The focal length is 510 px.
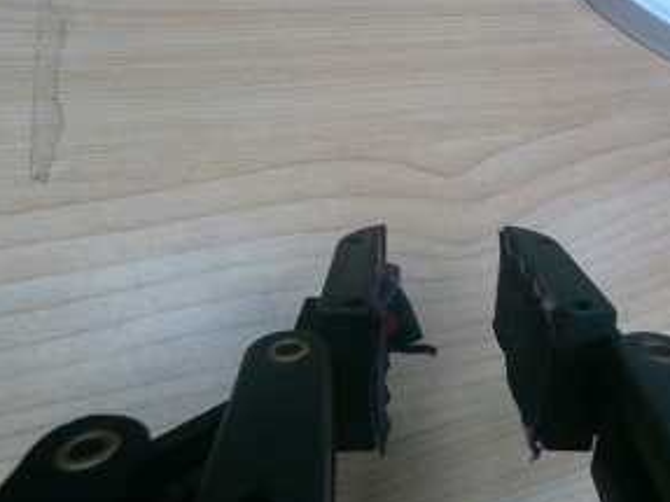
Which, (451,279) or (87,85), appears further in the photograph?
(87,85)

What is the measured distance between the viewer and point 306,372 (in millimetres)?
70

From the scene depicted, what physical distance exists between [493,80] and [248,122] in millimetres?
91

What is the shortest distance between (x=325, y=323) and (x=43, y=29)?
0.174 meters

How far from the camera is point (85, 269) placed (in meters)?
0.147

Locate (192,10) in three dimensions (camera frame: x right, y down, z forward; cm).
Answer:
(-5.3, -9.0, 19.8)

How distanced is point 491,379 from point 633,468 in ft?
0.229

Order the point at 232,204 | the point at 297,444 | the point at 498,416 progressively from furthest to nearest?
the point at 232,204 → the point at 498,416 → the point at 297,444

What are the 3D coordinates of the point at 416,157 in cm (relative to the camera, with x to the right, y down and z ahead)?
(2.7, -3.1, 16.6)

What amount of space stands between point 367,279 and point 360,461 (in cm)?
5.9

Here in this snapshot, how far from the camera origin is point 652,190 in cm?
16.1

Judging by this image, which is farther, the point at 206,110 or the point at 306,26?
the point at 306,26

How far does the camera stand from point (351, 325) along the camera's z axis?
78mm

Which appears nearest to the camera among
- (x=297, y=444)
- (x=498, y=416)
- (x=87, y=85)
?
(x=297, y=444)

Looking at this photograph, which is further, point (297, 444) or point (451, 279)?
point (451, 279)

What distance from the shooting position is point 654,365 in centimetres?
6.4

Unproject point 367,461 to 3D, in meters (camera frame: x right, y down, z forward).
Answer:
(0.008, 0.051, 0.123)

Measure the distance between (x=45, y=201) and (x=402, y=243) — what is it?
0.342ft

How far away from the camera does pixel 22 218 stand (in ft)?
0.506

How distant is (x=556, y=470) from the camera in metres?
0.121

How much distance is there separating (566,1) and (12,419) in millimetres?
242

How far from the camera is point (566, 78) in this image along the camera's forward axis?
0.185m

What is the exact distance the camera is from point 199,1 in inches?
7.87
